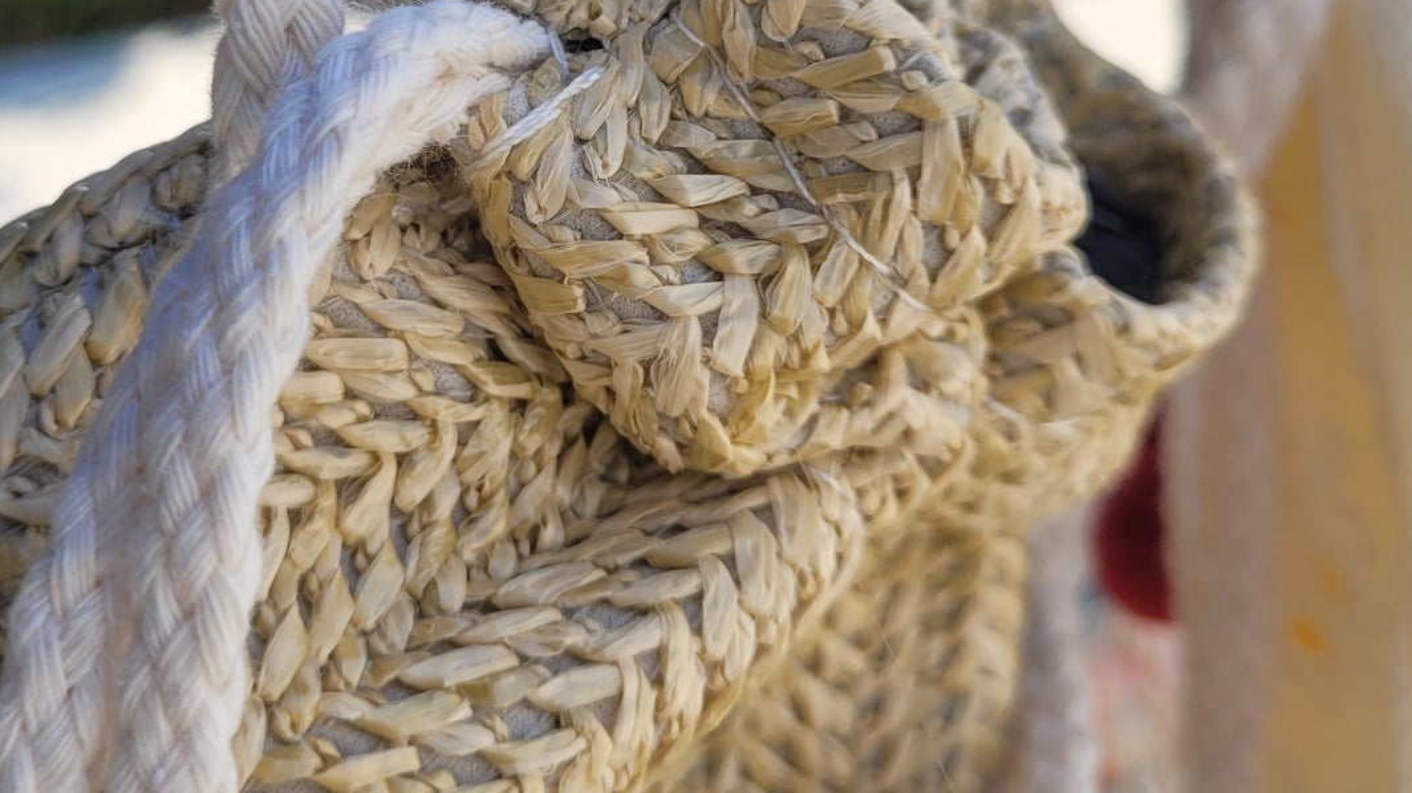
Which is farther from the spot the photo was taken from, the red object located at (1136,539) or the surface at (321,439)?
the red object located at (1136,539)
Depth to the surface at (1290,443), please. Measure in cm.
25 cm
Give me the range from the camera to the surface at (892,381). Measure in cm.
21 cm
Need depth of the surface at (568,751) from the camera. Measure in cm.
20 cm
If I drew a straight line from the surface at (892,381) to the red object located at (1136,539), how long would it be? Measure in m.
0.09 m
